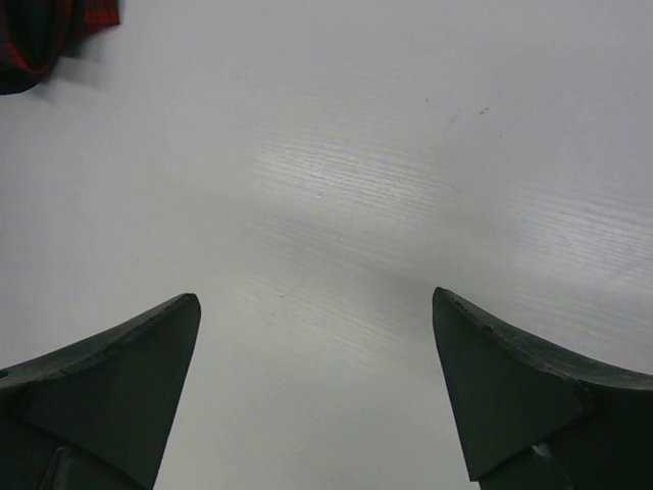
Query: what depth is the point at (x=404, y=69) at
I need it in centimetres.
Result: I'd say 25.5 cm.
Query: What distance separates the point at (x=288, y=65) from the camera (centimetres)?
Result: Somewhere near 28.5 cm.
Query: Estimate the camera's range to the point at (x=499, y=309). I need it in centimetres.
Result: 24.8 cm, roughly.
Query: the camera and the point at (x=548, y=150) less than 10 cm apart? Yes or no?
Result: no
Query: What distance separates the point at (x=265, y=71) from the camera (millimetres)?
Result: Somewhere near 292 mm.
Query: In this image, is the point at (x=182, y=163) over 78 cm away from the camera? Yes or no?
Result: no
